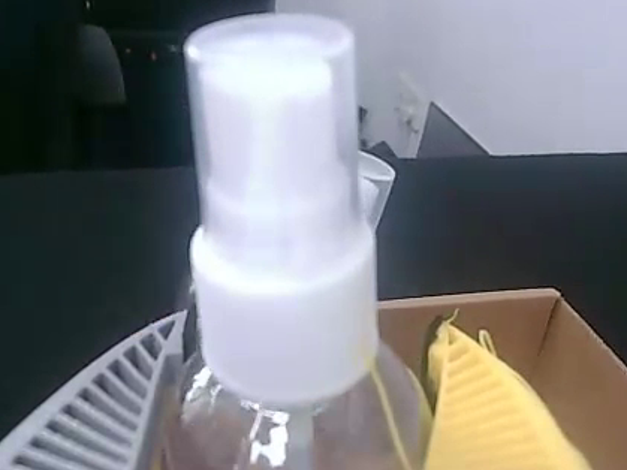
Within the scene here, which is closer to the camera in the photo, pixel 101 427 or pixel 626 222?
pixel 101 427

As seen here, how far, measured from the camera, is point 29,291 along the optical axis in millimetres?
322

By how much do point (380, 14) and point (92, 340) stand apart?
53.75 inches

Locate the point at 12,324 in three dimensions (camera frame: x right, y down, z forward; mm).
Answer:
(-135, 40, 302)

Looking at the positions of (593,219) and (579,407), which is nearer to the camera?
(579,407)

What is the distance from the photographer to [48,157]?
2.153 feet

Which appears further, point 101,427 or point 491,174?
point 491,174

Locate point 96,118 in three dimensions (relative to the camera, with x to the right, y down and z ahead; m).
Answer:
(-0.275, -0.147, 0.846)

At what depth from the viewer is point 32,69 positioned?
1.953 ft

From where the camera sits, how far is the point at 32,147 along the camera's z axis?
2.103 ft

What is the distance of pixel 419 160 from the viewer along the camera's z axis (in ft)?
1.612

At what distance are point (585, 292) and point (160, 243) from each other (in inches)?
9.23

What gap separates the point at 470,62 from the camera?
1268 millimetres

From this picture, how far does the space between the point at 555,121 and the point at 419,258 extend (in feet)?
2.605

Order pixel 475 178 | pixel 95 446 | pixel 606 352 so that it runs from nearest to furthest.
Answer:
pixel 95 446 → pixel 606 352 → pixel 475 178

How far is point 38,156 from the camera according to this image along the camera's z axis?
0.650 metres

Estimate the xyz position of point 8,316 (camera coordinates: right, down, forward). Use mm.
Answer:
(-139, 37, 305)

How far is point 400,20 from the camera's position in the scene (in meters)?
1.468

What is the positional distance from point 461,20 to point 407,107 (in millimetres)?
243

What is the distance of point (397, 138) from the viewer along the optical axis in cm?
151.0

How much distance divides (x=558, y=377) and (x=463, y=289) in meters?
0.101

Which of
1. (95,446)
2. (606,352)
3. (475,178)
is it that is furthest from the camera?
(475,178)

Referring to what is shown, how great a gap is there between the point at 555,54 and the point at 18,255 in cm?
95.0
